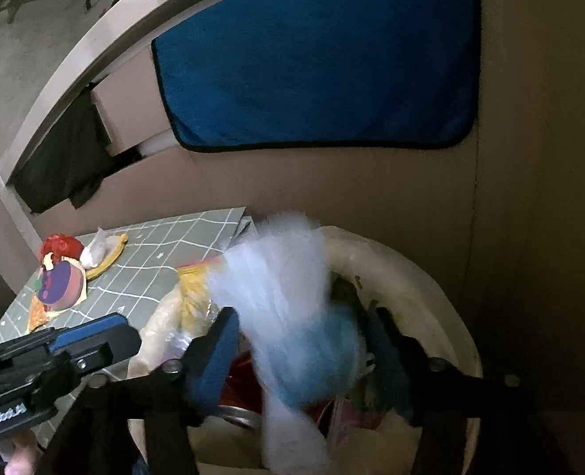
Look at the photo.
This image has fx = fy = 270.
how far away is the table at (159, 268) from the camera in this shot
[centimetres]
About 31.1cm.

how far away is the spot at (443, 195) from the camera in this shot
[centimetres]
About 28.9cm.

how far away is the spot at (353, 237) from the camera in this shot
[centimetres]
About 22.1cm.

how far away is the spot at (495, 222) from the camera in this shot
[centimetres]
About 27.5cm.

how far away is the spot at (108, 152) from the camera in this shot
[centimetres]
About 37.0cm.

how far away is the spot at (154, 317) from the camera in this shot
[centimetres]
About 20.7cm.

